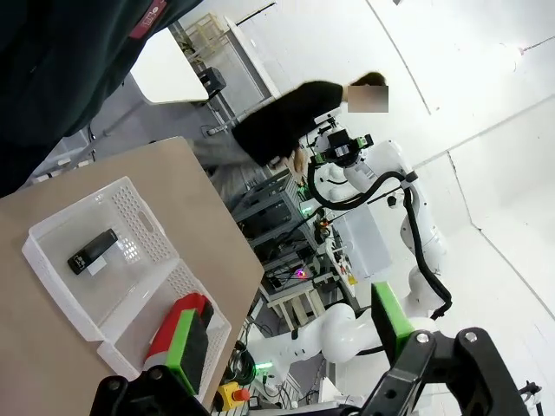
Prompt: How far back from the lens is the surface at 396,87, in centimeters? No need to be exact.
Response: 380 cm.

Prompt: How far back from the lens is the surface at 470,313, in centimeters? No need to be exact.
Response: 274 cm.

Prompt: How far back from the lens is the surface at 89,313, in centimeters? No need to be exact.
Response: 46 cm.

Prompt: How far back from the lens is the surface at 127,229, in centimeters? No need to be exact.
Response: 65 cm.

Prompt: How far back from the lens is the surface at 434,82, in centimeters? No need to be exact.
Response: 365 cm.

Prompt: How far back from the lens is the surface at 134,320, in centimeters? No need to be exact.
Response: 56 cm.

